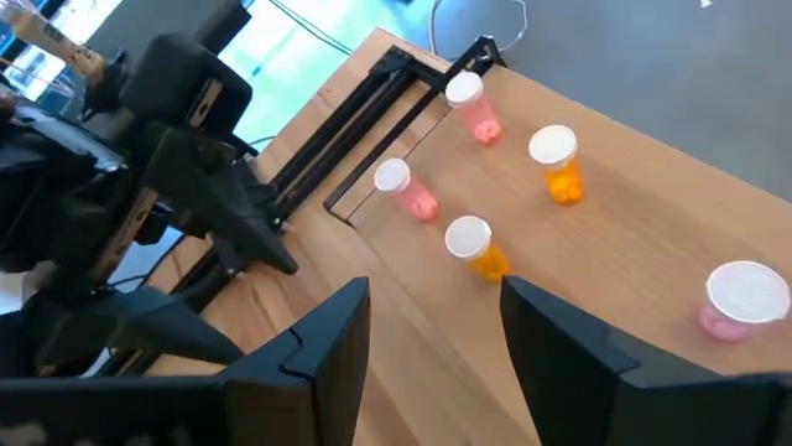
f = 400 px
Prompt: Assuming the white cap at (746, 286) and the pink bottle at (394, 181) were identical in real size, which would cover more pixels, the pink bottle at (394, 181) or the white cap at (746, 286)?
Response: the white cap

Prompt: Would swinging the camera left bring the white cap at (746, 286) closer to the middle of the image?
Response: no

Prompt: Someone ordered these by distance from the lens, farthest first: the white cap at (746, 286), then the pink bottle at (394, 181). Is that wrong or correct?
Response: wrong

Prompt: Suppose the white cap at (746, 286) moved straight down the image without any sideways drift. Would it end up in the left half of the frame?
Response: no

